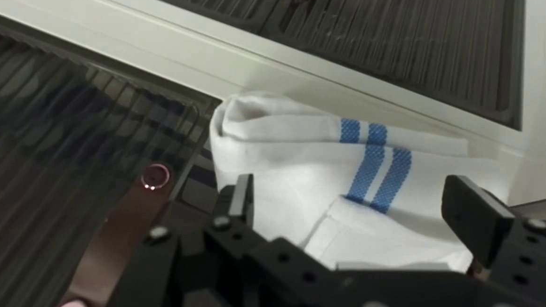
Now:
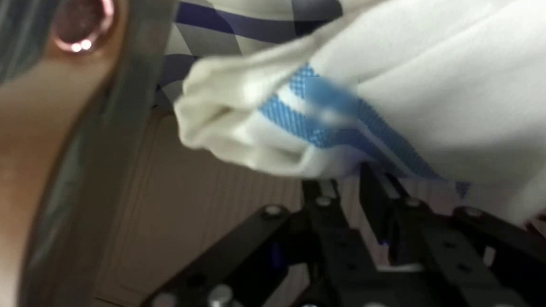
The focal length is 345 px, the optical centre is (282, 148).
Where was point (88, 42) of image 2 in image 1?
[159, 186]
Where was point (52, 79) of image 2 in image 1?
[140, 200]
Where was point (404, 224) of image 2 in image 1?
on the gripper
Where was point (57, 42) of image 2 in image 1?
[142, 183]
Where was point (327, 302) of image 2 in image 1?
on the gripper
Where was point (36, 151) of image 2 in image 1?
[137, 229]
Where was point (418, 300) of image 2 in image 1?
on the gripper
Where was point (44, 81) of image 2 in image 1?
[137, 200]
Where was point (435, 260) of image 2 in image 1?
on the gripper
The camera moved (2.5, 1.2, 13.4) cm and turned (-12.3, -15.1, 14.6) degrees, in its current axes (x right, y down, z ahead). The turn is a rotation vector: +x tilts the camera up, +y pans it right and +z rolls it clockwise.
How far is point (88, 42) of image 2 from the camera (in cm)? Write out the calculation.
Match in image 1: (159, 186)
Lens distortion: small
Without the rotation = (159, 186) rotated by (12.3, 15.1, -14.6) degrees = (258, 129)
Shift in x = 258 − 88 = 170 px
Pixels from centre = 258 − 282 = -24 px
Depth = (focal length × move right − pixels from centre × move ahead) ÷ shift = (345 × 2.5 − (-24) × 13.4) ÷ 170 = (862.5 − (-321.6)) ÷ 170 = 1184.1 ÷ 170 = 7.0 cm
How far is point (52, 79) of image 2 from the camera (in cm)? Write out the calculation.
Match in image 1: (140, 200)
Lens distortion: small
Without the rotation = (140, 200) rotated by (12.3, 15.1, -14.6) degrees = (246, 145)
Shift in x = 246 − 52 = 194 px
Pixels from centre = 246 − 282 = -36 px
Depth = (focal length × move right − pixels from centre × move ahead) ÷ shift = (345 × 2.5 − (-36) × 13.4) ÷ 194 = (862.5 − (-482.4)) ÷ 194 = 1344.9 ÷ 194 = 6.9 cm
